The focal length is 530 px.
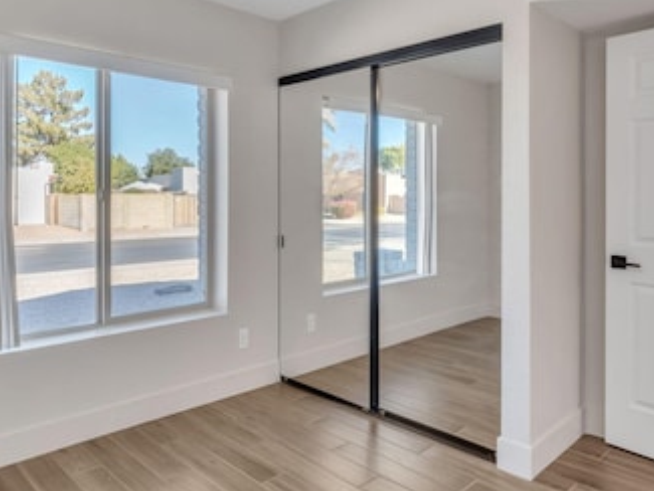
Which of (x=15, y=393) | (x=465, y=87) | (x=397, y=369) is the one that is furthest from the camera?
(x=397, y=369)

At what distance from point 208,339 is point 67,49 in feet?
6.27

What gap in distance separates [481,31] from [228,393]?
2596 millimetres

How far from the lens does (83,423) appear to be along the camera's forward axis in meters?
2.80

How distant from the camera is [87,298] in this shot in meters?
2.91

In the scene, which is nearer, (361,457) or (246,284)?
(361,457)

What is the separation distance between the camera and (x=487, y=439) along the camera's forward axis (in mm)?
2985

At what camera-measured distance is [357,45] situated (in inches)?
127

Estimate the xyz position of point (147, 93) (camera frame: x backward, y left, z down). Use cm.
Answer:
(-303, 109, -92)

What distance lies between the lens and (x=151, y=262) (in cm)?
319

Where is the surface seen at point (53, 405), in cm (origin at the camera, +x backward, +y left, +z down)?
(-269, 143, 82)

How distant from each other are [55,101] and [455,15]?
2172 mm

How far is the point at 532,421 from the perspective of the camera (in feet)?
9.02

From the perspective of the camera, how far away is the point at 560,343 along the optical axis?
9.74ft

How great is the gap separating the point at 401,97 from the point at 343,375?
1.86 meters

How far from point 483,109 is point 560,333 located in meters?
1.21

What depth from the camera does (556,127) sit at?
281cm

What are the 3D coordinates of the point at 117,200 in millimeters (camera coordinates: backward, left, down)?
(-2963, 1233, -267)

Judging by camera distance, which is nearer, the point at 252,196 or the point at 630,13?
the point at 630,13

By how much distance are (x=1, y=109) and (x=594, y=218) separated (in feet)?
10.4

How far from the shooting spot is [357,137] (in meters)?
3.51

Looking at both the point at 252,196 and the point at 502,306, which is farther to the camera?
the point at 252,196

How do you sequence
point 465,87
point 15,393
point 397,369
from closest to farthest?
point 15,393 < point 465,87 < point 397,369
